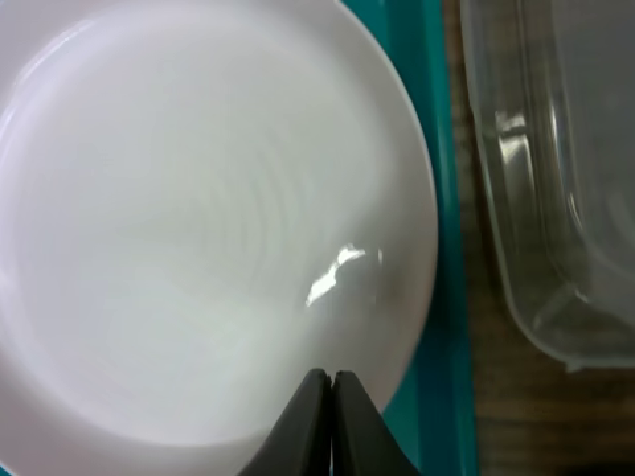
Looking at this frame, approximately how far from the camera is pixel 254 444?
149 mm

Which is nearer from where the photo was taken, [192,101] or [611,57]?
[611,57]

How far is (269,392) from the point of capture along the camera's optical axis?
5.83 inches

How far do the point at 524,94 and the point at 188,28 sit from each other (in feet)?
0.37

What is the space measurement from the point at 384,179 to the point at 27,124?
13.6cm

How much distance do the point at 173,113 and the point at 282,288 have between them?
73mm

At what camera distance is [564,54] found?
0.13 metres

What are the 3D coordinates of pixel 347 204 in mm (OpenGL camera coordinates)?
(10, 11, -142)

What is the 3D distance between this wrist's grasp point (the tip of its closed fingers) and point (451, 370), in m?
0.06

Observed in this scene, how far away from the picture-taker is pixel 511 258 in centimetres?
13.3

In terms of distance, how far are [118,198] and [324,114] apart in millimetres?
81

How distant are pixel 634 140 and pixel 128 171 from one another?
16.6cm

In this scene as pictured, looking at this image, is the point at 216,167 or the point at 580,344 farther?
the point at 216,167

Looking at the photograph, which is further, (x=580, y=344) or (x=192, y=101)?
(x=192, y=101)

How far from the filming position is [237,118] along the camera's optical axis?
0.15 metres

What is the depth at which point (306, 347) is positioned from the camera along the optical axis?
0.14 m

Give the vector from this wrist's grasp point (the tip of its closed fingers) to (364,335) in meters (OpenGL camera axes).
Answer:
(0.013, 0.002, -0.046)

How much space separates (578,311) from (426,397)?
5.4 cm

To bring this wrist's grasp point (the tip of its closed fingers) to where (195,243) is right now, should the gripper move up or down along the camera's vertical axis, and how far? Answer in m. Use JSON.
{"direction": "up", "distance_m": 0.032}

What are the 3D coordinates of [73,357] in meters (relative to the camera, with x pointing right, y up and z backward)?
(-0.091, -0.045, -0.162)

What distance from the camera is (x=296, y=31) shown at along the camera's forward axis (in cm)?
14.1

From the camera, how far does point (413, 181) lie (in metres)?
0.14

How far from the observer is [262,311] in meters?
0.15

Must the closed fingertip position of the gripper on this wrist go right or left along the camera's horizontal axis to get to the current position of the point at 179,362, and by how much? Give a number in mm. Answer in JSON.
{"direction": "left", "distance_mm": 52}

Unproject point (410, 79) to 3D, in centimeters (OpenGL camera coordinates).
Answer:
(3.0, 5.1, -13.8)
